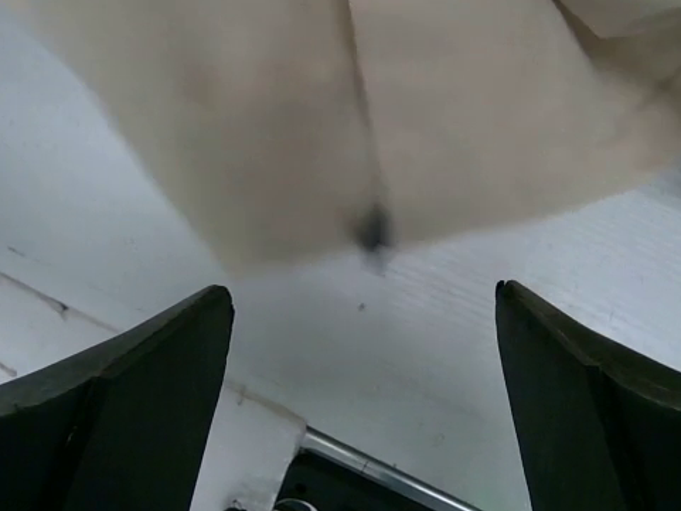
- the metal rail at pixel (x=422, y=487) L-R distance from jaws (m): right: 0.025
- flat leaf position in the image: Not in the image.
